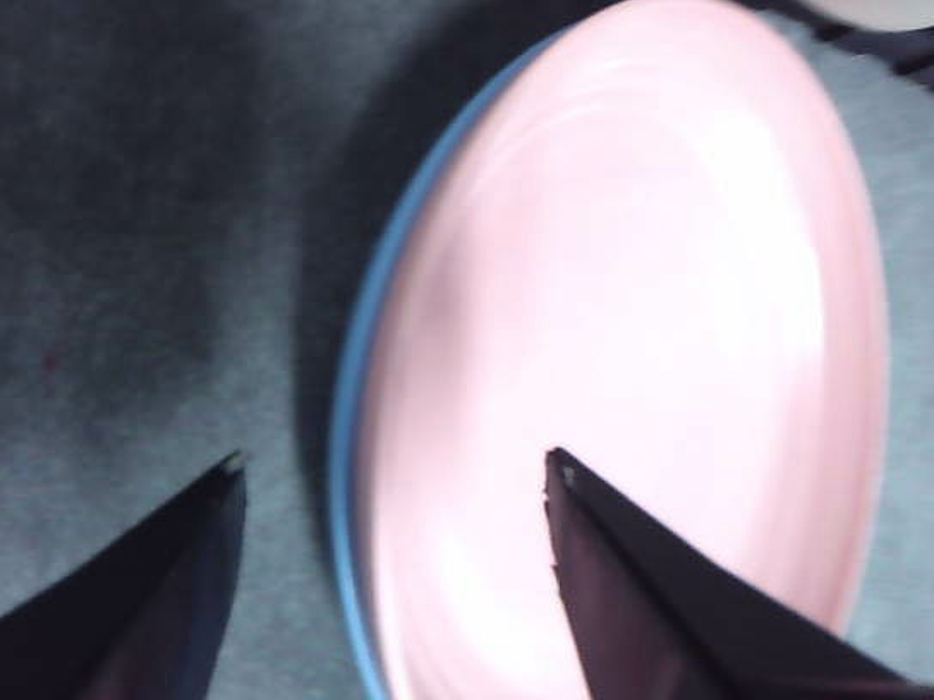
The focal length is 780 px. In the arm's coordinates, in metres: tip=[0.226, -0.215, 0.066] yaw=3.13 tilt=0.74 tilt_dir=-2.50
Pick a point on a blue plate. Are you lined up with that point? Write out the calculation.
Blue plate: at (344, 392)
Spot straight below the gripper: (369, 468)
Error right in the picture ≈ 0.000 m
Error up in the picture ≈ 0.012 m
Picture right, in the arm's axes = (cos(yaw), sin(yaw)) = (cos(3.13), sin(3.13)) = (-1.000, 0.012)
Picture up, in the arm's axes = (-sin(yaw), cos(yaw)) = (-0.012, -1.000)
Move = error right × picture right + error up × picture up = 0.000 × (-1.000, 0.012) + 0.012 × (-0.012, -1.000) = (0.000, -0.012) m
Target = tip + move = (0.226, -0.215) + (0.000, -0.012) = (0.226, -0.227) m
Length of the move = √(0.000² + (-0.012)²) = 0.012 m
Lined up (within 0.02 m)? 0.012 < 0.02, so yes
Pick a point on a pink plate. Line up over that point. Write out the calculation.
Pink plate: at (625, 340)
Spot straight below the gripper: (369, 468)
Error right in the picture ≈ 0.099 m
Error up in the picture ≈ 0.021 m
Picture right, in the arm's axes = (cos(yaw), sin(yaw)) = (cos(3.13), sin(3.13)) = (-1.000, 0.012)
Picture up, in the arm's axes = (-sin(yaw), cos(yaw)) = (-0.012, -1.000)
Move = error right × picture right + error up × picture up = 0.099 × (-1.000, 0.012) + 0.021 × (-0.012, -1.000) = (-0.099, -0.020) m
Target = tip + move = (0.226, -0.215) + (-0.099, -0.020) = (0.127, -0.235) m
Length of the move = √((-0.099)² + (-0.020)²) = 0.101 m
Lined up before the move (within 0.02 m)? 0.101 ≥ 0.02, so no
